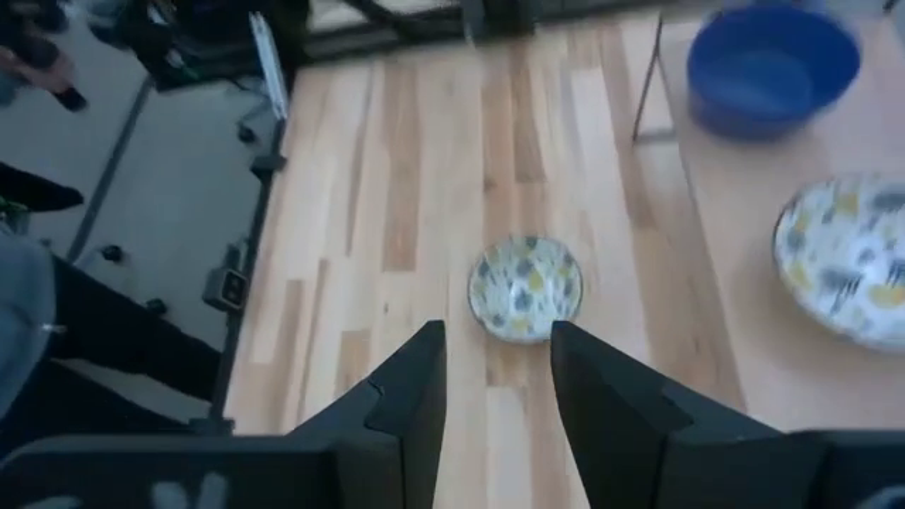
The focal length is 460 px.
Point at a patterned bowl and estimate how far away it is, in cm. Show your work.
Pixel: (526, 275)
Endpoints: (468, 289), (581, 289)
Apparent size = 581 - 468 = 113 px
Real size ≈ 11.8 cm
Depth = focal length · real size / apparent size = 460 · 11.8 / 113 = 48.0 cm
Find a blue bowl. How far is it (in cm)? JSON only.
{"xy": [774, 57], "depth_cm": 40.1}
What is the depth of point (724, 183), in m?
0.381
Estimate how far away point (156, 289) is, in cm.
164.6
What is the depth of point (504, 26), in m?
0.709
